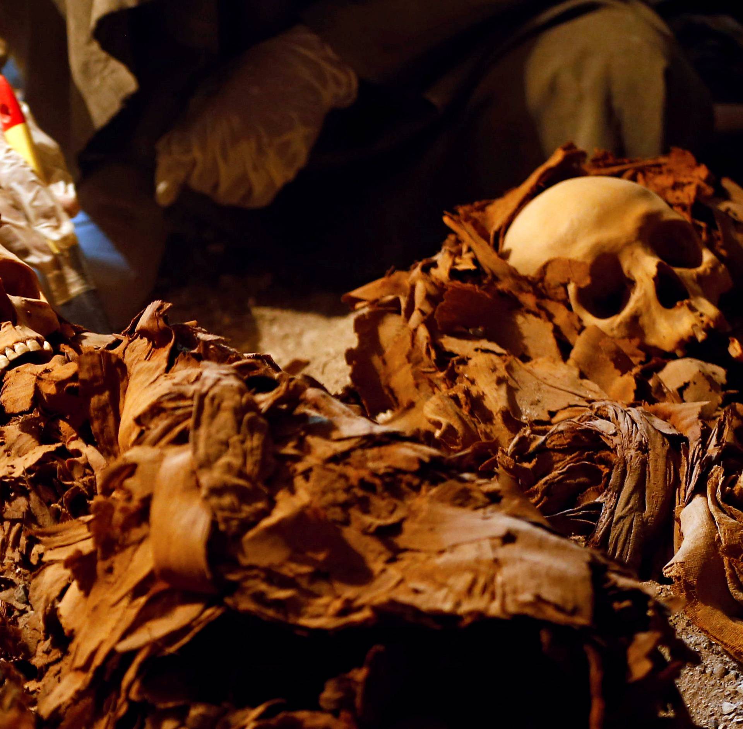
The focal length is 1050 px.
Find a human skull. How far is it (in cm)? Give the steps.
Location: (623, 259)
Opposite edges: (529, 203), (724, 319)
Size in the image = √((724 - 529)² + (319 - 203)²) = 227 px
Physical size ≈ 14.5 cm
Distance = focal length · physical size / size in the image = 1050 · 14.5 / 227 = 67.1 cm
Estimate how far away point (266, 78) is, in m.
0.880
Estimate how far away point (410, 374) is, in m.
0.654
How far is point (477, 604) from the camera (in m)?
0.444
